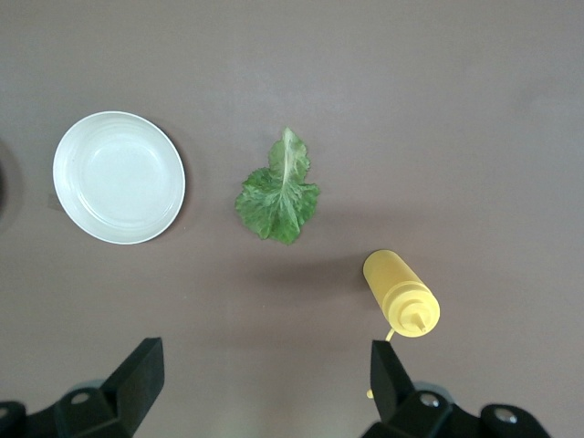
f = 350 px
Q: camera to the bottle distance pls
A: ~15.9 inches
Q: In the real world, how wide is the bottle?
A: ~2.5 inches
